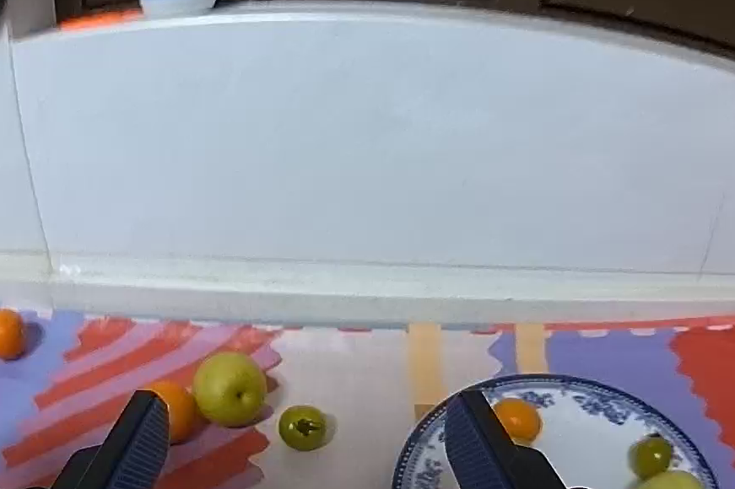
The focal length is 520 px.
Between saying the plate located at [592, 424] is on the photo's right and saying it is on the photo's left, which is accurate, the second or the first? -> the first
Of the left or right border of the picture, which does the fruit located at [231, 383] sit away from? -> right
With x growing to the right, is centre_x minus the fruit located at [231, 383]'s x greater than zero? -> yes
